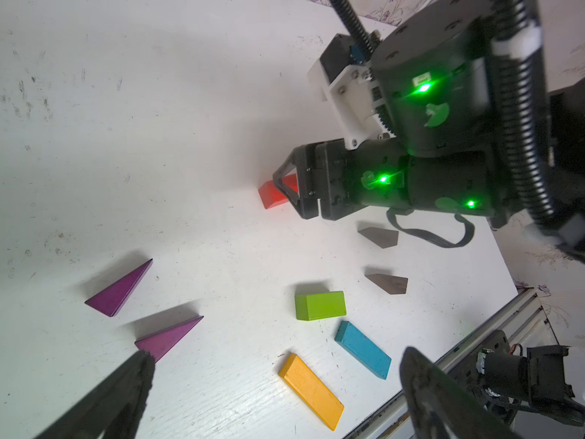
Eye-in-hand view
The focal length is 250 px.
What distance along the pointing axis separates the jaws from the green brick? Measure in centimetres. Around 17.8 cm to go.
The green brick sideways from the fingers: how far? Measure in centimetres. 5.5 cm right, roughly.
